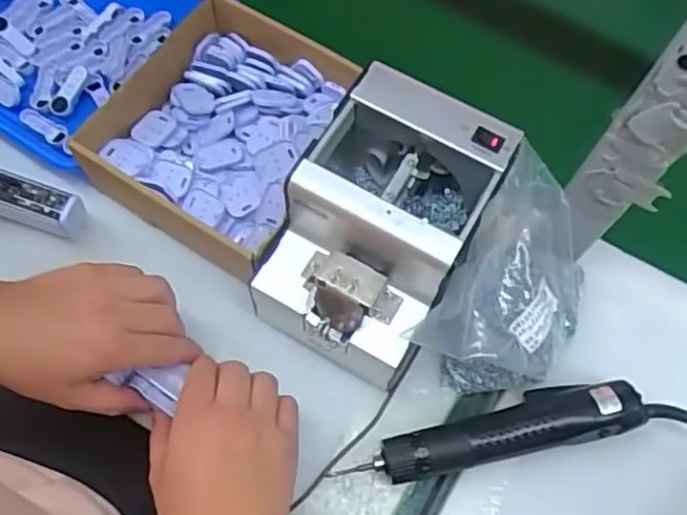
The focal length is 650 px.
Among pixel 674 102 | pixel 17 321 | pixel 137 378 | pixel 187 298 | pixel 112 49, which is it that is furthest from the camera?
pixel 112 49

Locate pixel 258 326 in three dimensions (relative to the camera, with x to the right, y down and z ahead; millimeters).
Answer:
(-71, 57, 540)

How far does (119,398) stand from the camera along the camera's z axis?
1.536ft

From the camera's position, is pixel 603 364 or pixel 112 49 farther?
pixel 112 49

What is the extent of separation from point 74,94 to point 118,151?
0.09 metres

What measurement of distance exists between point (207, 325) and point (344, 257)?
6.00 inches

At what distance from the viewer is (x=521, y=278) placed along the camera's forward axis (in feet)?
1.55

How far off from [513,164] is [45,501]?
1.260ft

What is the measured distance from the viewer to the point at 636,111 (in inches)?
15.32

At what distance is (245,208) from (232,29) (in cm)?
17.1

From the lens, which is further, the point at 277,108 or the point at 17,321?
the point at 277,108

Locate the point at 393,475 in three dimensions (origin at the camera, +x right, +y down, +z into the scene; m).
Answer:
(0.037, 0.160, 0.477)

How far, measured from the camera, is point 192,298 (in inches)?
21.51

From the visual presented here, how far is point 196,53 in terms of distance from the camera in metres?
0.60

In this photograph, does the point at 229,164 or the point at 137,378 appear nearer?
the point at 137,378

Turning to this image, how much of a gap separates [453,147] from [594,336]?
0.24m

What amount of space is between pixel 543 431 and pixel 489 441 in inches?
1.64

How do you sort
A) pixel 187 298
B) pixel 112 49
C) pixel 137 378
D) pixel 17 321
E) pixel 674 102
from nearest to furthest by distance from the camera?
pixel 674 102
pixel 17 321
pixel 137 378
pixel 187 298
pixel 112 49

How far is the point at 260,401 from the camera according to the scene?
455mm

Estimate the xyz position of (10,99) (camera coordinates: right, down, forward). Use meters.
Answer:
(-0.310, -0.147, 0.608)

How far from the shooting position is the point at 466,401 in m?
0.55

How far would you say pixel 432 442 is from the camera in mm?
479

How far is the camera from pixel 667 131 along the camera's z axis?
0.39 m
